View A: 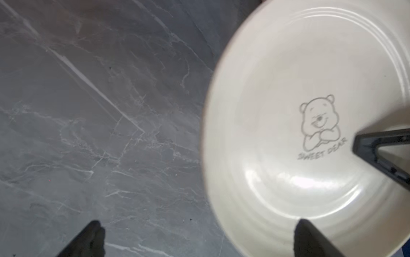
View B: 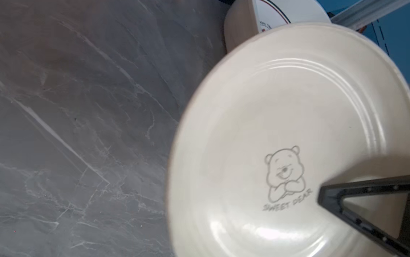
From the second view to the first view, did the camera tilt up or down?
down
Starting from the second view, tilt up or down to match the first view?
down
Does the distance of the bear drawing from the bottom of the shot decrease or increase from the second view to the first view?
increase
